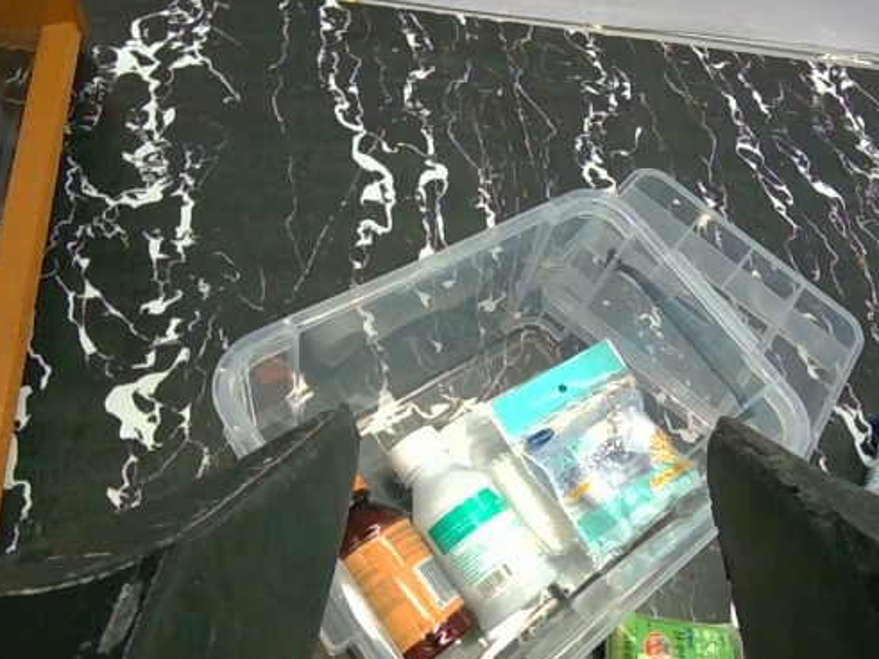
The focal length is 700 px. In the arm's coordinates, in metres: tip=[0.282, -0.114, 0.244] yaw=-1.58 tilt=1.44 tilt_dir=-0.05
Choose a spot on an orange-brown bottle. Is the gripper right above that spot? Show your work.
Orange-brown bottle: pixel (425, 616)
Where the gripper would land: (402, 610)
Error right in the image: about 0.010 m
Error up in the image: about -0.002 m
Image right, in the arm's axes = (cos(yaw), sin(yaw)) = (cos(-1.58), sin(-1.58)) = (-0.009, -1.000)
Image up, in the arm's axes = (-sin(yaw), cos(yaw)) = (1.000, -0.009)
Move = error right * image right + error up * image up = 0.010 * (-0.009, -1.000) + (-0.002) * (1.000, -0.009) = (-0.002, -0.010) m
Goal = tip + move = (0.282, -0.114) + (-0.002, -0.010) = (0.280, -0.124) m
Distance to move = sqrt((-0.002)^2 + (-0.010)^2) = 0.010 m
Lined up (within 0.02 m)? 0.010 < 0.02, so yes
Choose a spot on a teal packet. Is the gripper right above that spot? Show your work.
Teal packet: pixel (579, 428)
Where the gripper would land: (402, 610)
Error right in the image: about 0.082 m
Error up in the image: about 0.098 m
Image right, in the arm's axes = (cos(yaw), sin(yaw)) = (cos(-1.58), sin(-1.58)) = (-0.009, -1.000)
Image up, in the arm's axes = (-sin(yaw), cos(yaw)) = (1.000, -0.009)
Move = error right * image right + error up * image up = 0.082 * (-0.009, -1.000) + 0.098 * (1.000, -0.009) = (0.097, -0.083) m
Goal = tip + move = (0.282, -0.114) + (0.097, -0.083) = (0.379, -0.197) m
Distance to move = sqrt(0.097^2 + (-0.083)^2) = 0.128 m
Lined up (within 0.02 m)? 0.128 >= 0.02, so no
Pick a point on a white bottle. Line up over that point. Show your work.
White bottle: pixel (464, 518)
Where the gripper would land: (402, 610)
Error right in the image: about 0.025 m
Error up in the image: about 0.043 m
Image right, in the arm's axes = (cos(yaw), sin(yaw)) = (cos(-1.58), sin(-1.58)) = (-0.009, -1.000)
Image up, in the arm's axes = (-sin(yaw), cos(yaw)) = (1.000, -0.009)
Move = error right * image right + error up * image up = 0.025 * (-0.009, -1.000) + 0.043 * (1.000, -0.009) = (0.043, -0.025) m
Goal = tip + move = (0.282, -0.114) + (0.043, -0.025) = (0.325, -0.139) m
Distance to move = sqrt(0.043^2 + (-0.025)^2) = 0.050 m
Already lined up (within 0.02 m)? 0.050 >= 0.02, so no
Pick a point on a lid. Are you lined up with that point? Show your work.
Lid: pixel (425, 448)
Where the gripper would land: (402, 610)
Error right in the image: about 0.004 m
Error up in the image: about 0.079 m
Image right, in the arm's axes = (cos(yaw), sin(yaw)) = (cos(-1.58), sin(-1.58)) = (-0.009, -1.000)
Image up, in the arm's axes = (-sin(yaw), cos(yaw)) = (1.000, -0.009)
Move = error right * image right + error up * image up = 0.004 * (-0.009, -1.000) + 0.079 * (1.000, -0.009) = (0.079, -0.005) m
Goal = tip + move = (0.282, -0.114) + (0.079, -0.005) = (0.361, -0.119) m
Distance to move = sqrt(0.079^2 + (-0.005)^2) = 0.079 m
Lined up (within 0.02 m)? 0.079 >= 0.02, so no
